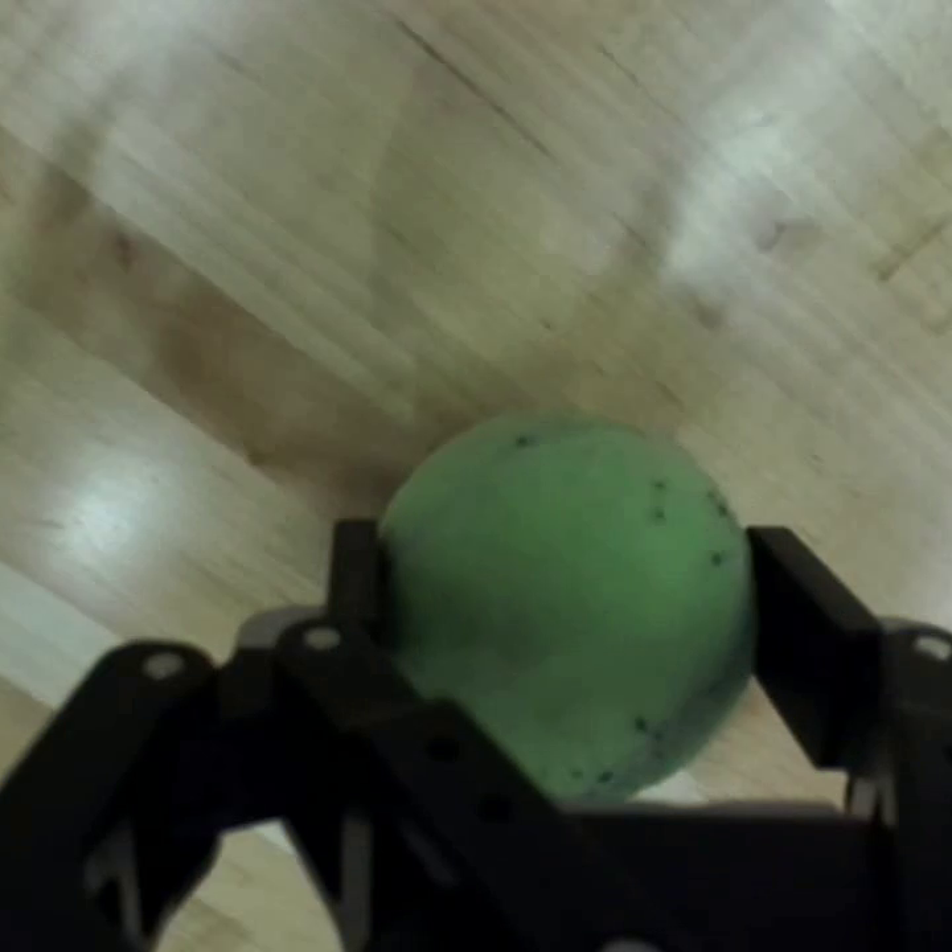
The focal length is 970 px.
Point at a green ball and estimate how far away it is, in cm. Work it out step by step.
Location: (558, 526)
Opposite edges: (420, 465), (726, 712)
Apparent span = sqrt((726 - 420)^2 + (712 - 465)^2) = 393 px
Physical span ≈ 6.2 cm
Distance from the camera = focal length * physical span / apparent span = 970 * 6.2 / 393 = 15.3 cm
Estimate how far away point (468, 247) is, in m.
0.183
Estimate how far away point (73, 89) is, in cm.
17.3
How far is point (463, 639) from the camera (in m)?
0.144
